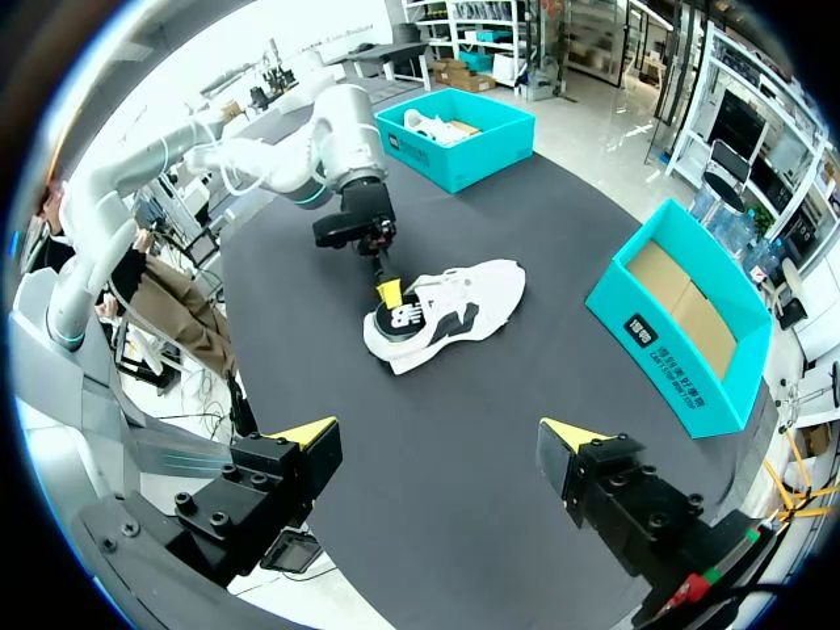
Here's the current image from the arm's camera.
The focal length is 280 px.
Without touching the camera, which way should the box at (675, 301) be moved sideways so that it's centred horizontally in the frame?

left

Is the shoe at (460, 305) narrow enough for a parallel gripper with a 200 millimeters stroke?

yes

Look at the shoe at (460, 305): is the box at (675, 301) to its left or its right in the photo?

right

